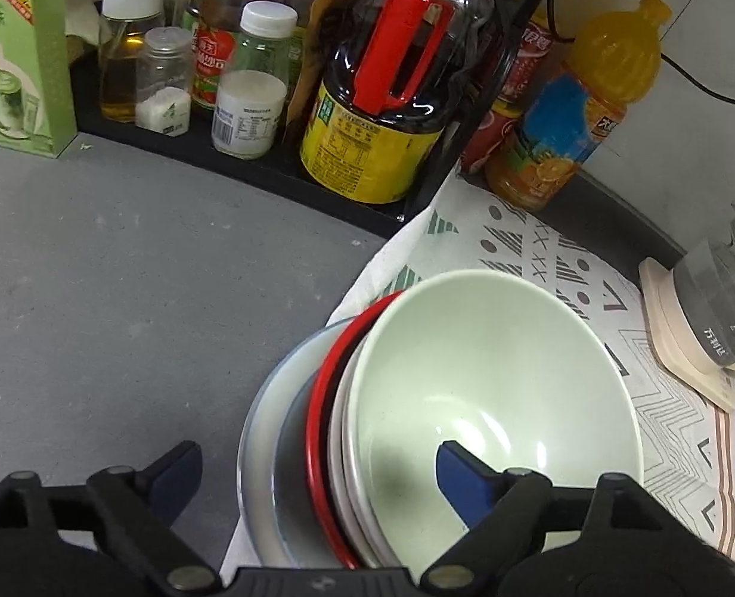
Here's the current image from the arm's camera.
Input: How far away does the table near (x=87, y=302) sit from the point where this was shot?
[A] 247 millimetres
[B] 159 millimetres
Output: A
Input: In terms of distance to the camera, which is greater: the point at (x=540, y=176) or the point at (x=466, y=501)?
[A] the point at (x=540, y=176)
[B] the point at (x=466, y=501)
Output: A
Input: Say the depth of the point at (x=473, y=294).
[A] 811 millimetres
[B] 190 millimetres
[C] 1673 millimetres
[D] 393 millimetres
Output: B
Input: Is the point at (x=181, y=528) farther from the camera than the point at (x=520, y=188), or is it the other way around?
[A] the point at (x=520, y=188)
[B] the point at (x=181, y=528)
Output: A
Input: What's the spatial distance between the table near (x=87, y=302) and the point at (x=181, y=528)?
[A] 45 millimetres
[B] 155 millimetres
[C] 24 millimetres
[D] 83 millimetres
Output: B
